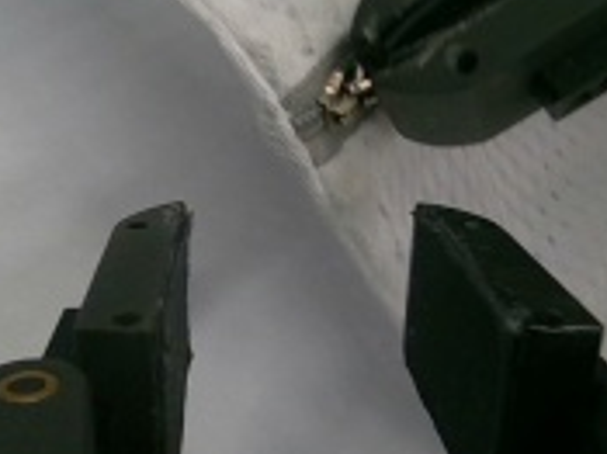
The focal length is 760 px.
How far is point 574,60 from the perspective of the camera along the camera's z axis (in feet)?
0.337

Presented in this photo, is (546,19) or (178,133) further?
(178,133)

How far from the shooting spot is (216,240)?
0.471ft

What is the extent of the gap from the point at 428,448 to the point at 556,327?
8.9cm

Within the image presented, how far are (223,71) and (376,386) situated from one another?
71mm

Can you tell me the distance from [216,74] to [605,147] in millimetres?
113

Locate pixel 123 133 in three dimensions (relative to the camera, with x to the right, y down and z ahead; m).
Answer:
(-0.035, -0.018, 0.142)

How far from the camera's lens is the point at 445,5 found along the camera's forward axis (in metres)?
0.109

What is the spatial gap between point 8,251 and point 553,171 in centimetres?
13.5

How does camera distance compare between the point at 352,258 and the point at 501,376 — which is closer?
the point at 501,376

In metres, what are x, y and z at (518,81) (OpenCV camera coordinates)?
(0.028, -0.019, 0.102)

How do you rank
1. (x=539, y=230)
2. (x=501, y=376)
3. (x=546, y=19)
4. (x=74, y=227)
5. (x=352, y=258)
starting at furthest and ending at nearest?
(x=539, y=230) > (x=352, y=258) > (x=74, y=227) > (x=546, y=19) > (x=501, y=376)

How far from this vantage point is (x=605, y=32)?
0.102 meters

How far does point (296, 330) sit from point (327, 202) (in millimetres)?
25

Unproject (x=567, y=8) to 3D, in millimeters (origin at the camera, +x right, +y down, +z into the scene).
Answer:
(32, -27, 97)

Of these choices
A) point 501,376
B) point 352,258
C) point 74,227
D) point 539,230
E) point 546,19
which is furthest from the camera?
point 539,230

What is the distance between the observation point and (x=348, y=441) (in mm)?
143

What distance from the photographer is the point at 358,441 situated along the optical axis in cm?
14.4

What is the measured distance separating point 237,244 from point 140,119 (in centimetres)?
3.1

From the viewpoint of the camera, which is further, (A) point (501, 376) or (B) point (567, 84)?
(B) point (567, 84)

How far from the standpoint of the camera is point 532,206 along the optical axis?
190mm

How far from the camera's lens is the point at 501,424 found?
0.071 m

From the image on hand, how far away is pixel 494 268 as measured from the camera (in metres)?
0.080
